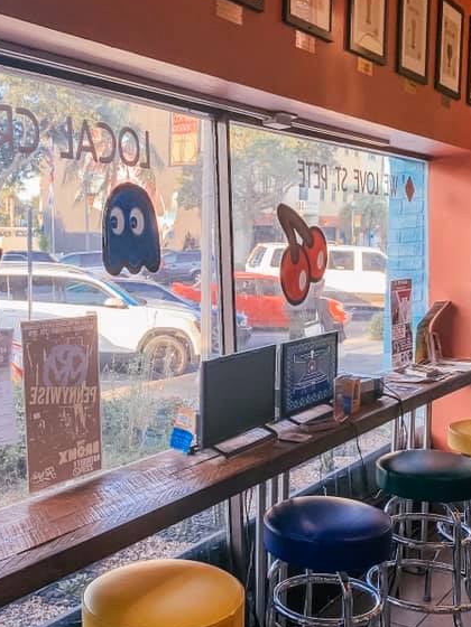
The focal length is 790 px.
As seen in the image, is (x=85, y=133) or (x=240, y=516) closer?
(x=85, y=133)

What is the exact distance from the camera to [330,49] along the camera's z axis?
2.63 m

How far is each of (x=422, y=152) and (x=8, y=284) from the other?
258 centimetres

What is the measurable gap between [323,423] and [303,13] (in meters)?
1.26

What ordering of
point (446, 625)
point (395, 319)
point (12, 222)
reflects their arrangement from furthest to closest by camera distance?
point (395, 319), point (446, 625), point (12, 222)

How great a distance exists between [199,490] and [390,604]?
1042 millimetres

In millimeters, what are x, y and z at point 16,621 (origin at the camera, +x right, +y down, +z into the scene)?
(-566, 798, 2005)

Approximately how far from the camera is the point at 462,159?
397cm

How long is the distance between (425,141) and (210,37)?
166 cm

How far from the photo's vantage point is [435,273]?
4.12m

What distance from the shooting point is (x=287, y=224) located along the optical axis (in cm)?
287

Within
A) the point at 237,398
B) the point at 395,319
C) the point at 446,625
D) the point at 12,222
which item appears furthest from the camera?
the point at 395,319

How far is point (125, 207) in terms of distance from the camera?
213cm

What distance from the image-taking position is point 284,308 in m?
2.87

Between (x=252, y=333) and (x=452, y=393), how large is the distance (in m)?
1.67

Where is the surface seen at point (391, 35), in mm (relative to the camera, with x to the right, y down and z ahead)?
(579, -1032, 3015)

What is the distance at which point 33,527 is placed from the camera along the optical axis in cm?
168

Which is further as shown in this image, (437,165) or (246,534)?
(437,165)

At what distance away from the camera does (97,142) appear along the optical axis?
2042mm

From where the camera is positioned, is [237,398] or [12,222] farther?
[237,398]

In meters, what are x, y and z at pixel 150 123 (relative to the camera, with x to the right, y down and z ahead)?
(-0.24, -0.53, 2.24)

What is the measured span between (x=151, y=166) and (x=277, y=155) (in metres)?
0.72

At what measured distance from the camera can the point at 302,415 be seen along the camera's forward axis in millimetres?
2579
